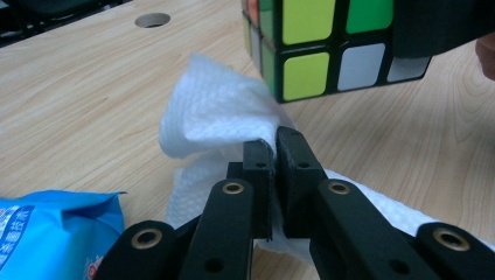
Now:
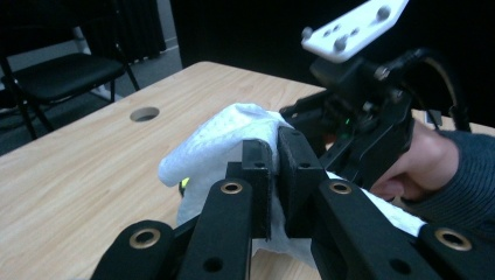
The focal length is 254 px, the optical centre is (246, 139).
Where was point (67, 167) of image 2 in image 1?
[58, 70]
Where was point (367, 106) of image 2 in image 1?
out of view
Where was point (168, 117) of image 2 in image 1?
[181, 24]
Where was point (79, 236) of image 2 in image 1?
[70, 145]
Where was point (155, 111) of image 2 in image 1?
[166, 18]
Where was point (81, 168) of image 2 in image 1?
[75, 73]
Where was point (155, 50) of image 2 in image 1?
out of view
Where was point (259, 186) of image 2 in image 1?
on the gripper
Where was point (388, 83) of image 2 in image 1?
moved
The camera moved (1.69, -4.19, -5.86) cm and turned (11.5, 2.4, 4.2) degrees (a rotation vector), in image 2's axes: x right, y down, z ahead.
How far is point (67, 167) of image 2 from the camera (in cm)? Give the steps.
Same point in image 1: (58, 70)
Lens distortion: small
With the camera's turn undone = (58, 70) rotated by (-11.5, -2.4, -4.2) degrees = (44, 135)
Disparity in y = 135 − 167 = -32 px
Pixels from centre = 135 − 139 = -4 px
Depth = (focal length × move down − pixels from centre × move ahead) ÷ disparity = (254 × (-4.19) − (-4) × (-5.86)) ÷ (-32) = (-1064.26 − 23.44) ÷ (-32) = -1087.7 ÷ (-32) = 34.0 cm
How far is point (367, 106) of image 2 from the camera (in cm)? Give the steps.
Same point in image 1: out of view, so can't triangulate
Estimated depth ≈ 16.5 cm
